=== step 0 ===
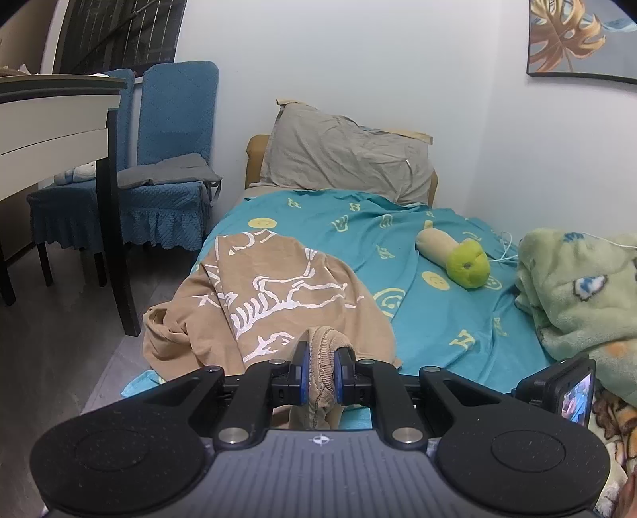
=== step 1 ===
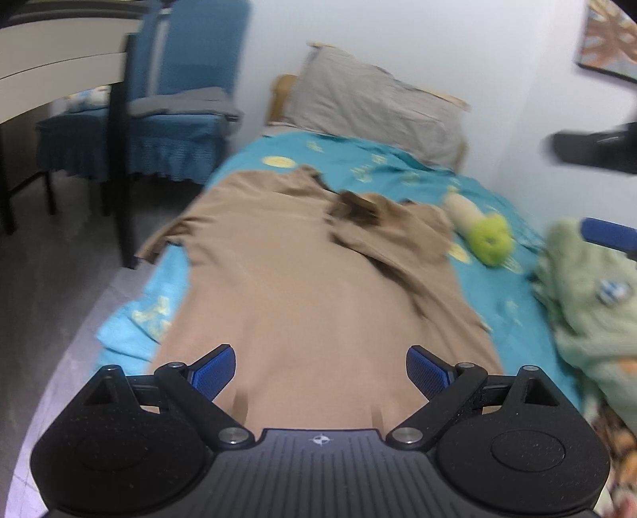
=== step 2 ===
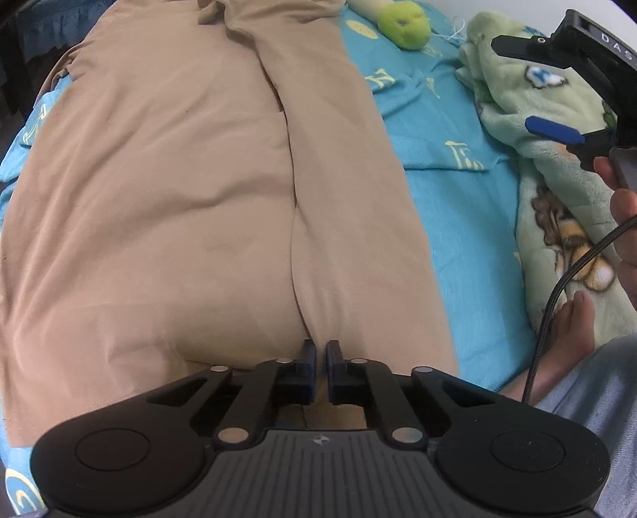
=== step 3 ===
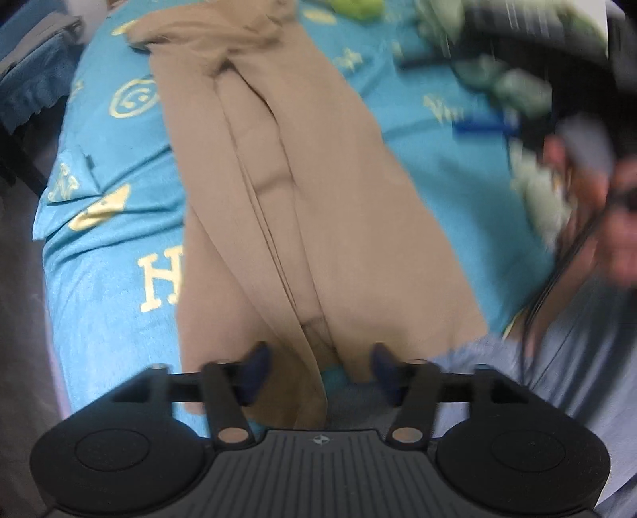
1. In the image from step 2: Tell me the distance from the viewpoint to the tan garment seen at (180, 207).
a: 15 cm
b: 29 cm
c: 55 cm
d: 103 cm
a: 15 cm
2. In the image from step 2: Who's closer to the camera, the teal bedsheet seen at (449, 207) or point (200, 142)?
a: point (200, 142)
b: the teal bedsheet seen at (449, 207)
a: point (200, 142)
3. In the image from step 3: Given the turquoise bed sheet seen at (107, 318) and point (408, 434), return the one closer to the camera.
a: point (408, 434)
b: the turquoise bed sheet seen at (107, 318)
a: point (408, 434)
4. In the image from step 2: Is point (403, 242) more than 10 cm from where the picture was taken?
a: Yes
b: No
a: Yes
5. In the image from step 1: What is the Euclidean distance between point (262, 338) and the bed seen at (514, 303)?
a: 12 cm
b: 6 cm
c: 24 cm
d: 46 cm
d: 46 cm
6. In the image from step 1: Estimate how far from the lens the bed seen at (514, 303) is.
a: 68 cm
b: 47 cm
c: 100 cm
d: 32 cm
b: 47 cm
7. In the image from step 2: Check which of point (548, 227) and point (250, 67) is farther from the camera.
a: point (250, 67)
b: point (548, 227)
b: point (548, 227)
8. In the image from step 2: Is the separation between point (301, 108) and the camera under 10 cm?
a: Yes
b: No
b: No
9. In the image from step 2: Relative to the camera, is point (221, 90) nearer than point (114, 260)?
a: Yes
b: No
b: No
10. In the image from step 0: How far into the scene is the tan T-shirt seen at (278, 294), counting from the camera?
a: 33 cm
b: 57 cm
a: 33 cm
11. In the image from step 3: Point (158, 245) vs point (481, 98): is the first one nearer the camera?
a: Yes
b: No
a: Yes
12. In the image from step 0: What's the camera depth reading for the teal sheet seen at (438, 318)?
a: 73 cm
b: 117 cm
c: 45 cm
c: 45 cm
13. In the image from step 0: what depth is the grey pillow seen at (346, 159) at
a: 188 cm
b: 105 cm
b: 105 cm
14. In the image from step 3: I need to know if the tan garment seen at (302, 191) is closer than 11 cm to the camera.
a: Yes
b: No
b: No
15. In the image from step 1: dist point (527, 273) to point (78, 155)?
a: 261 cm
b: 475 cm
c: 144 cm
c: 144 cm
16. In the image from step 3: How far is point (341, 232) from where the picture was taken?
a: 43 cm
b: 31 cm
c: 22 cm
c: 22 cm
